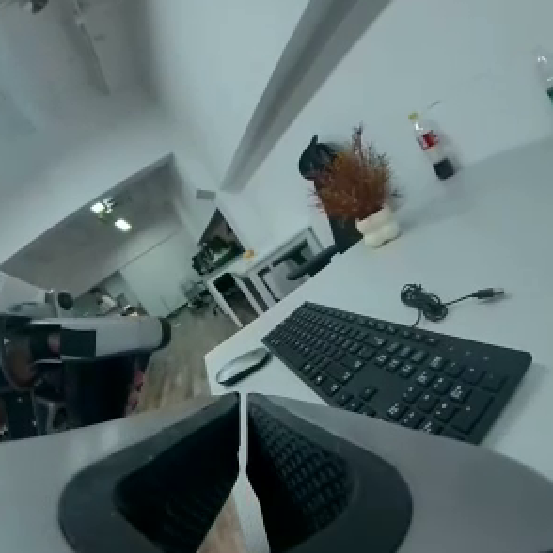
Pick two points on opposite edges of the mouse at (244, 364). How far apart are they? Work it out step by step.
Actual size ~ 11.4 cm
Edges: (216, 382), (267, 350)
Size in pixels = sqrt((267 - 216)**2 + (382 - 350)**2) = 60 px
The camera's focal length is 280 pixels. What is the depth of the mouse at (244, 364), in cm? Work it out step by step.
Depth = focal length * actual size / size in pixels = 280 * 11.4 / 60 = 53.2 cm
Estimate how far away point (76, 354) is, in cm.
16.9
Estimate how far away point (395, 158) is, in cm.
103.2
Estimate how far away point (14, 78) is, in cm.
184.7
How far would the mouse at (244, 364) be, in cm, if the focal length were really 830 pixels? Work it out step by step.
Depth = focal length * actual size / size in pixels = 830 * 11.4 / 60 = 157.7 cm
